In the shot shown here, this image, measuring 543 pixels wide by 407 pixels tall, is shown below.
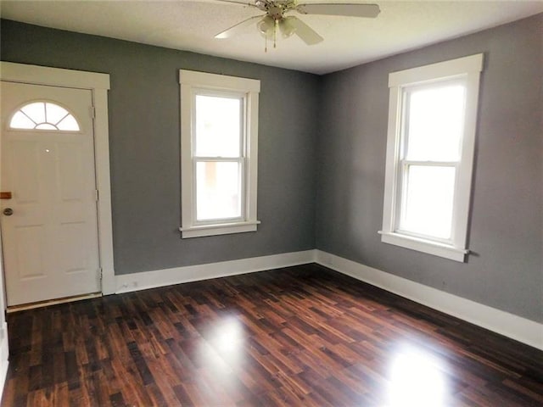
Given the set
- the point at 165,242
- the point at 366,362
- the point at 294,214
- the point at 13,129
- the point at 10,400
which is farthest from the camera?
the point at 294,214

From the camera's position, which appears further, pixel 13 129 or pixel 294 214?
pixel 294 214

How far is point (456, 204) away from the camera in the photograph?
3.24 metres

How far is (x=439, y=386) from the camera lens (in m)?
2.26

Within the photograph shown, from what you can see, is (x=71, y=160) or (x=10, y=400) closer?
(x=10, y=400)

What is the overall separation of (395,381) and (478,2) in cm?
261

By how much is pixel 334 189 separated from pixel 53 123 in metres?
3.18

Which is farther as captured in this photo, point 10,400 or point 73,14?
point 73,14

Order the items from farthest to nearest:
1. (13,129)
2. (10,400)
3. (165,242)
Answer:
1. (165,242)
2. (13,129)
3. (10,400)

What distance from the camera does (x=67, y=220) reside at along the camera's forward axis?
3.36 metres

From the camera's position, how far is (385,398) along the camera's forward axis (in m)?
2.13

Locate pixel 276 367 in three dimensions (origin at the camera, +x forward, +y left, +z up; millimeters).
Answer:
(2428, -32, -1118)

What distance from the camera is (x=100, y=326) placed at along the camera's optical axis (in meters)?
2.95

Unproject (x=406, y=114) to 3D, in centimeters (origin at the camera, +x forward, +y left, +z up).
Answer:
(370, -141, 92)

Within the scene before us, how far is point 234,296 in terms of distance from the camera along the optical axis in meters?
3.67

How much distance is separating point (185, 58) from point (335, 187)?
2.34 m

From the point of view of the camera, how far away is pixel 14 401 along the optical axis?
2.04 metres

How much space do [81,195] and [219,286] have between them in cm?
168

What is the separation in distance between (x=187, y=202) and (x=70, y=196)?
1.13 metres

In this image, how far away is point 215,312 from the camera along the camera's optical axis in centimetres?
327

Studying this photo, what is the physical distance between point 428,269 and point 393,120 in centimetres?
157

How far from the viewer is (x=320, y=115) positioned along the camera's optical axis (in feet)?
15.6

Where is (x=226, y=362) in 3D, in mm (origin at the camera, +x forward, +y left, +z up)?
(2475, 309, -1104)
